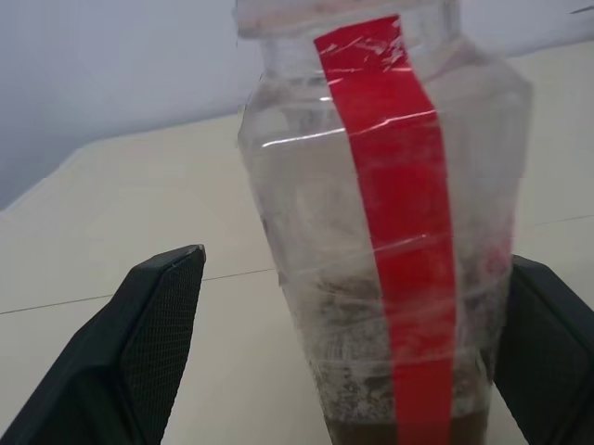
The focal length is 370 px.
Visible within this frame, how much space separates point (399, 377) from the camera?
6.8cm

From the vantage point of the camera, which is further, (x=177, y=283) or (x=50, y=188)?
(x=50, y=188)

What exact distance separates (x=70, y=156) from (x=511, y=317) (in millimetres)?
563

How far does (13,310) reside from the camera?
230 mm

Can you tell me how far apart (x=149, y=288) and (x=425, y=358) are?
53mm

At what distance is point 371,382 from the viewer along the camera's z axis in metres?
0.070

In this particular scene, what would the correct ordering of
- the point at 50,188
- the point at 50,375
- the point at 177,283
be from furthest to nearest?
the point at 50,188 → the point at 177,283 → the point at 50,375

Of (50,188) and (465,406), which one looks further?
(50,188)

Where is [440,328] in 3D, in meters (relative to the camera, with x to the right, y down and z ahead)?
(0.025, 0.019, 0.064)

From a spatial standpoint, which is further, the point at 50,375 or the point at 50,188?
the point at 50,188

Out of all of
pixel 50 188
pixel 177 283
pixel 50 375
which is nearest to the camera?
pixel 50 375

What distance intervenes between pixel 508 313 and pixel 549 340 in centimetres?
1.1

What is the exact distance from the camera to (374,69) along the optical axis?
2.46 inches

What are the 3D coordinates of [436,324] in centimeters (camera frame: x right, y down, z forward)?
(2.4, 1.8, 6.4)

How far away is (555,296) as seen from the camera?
2.63 inches

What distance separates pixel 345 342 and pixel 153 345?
35 millimetres

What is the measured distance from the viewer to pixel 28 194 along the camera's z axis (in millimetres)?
410

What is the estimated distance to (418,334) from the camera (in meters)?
0.064

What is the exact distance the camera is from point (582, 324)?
61 mm

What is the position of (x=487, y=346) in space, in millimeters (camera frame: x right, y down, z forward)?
(39, 25, 74)

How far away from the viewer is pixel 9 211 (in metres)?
0.374

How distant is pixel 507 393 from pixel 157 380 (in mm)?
70
